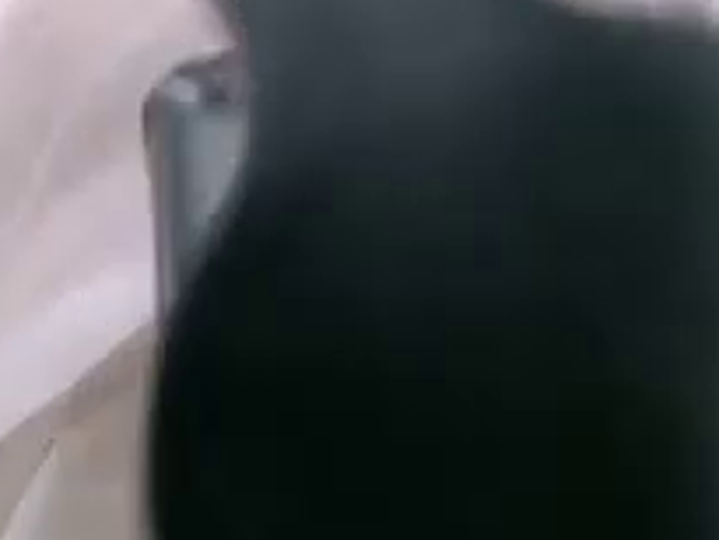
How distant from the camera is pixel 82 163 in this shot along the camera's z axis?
0.153 meters

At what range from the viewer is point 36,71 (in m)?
0.148

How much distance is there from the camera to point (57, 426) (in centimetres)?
15.2

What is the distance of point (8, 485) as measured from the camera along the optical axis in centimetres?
14.9

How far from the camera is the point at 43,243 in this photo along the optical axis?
0.504 feet

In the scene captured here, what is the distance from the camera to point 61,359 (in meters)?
0.154
